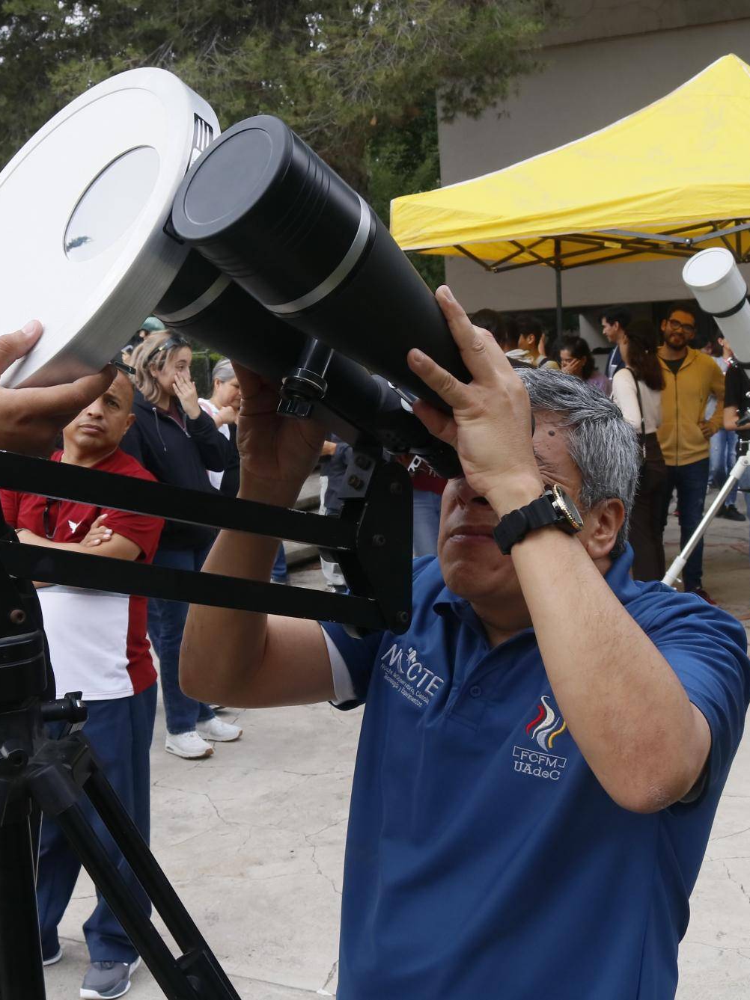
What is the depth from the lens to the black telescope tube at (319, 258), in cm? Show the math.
Edges: (206, 151), (468, 382)
True span across the line of sight ≈ 30.3 cm
Span in the image = √((468 - 206)² + (382 - 151)²) = 349 px
Focal length ≈ 1150 px
Depth = focal length × true span / span in the image = 1150 × 30.3 / 349 = 99.8 cm
